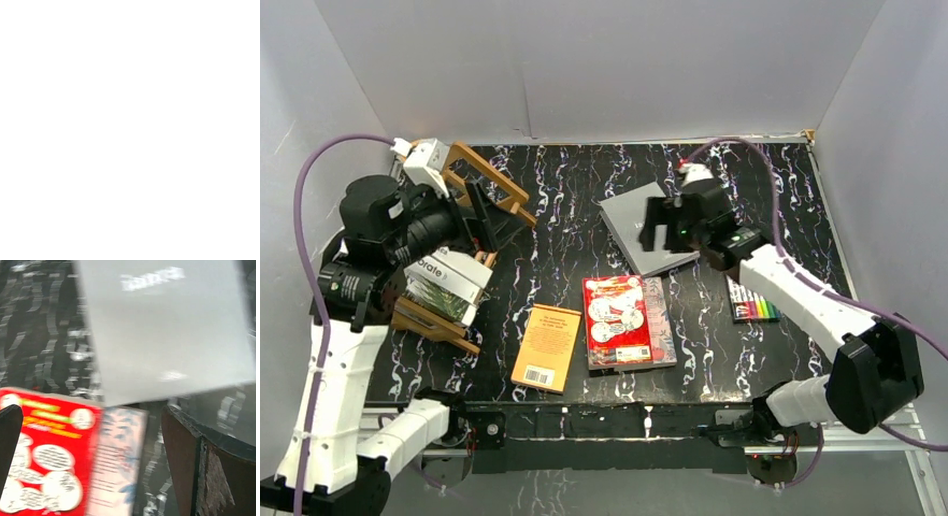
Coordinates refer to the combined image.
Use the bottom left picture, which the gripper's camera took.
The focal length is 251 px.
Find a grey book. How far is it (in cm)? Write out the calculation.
Pixel: (163, 316)
Endpoints: (88, 326), (245, 295)
Apparent span = sqrt((245 - 88)**2 + (326 - 295)**2) = 160 px
Real span ~ 15.7 cm
Distance = focal length * real span / apparent span = 251 * 15.7 / 160 = 24.6 cm
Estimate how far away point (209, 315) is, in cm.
24.5
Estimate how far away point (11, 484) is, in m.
0.300
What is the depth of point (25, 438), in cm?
29.4
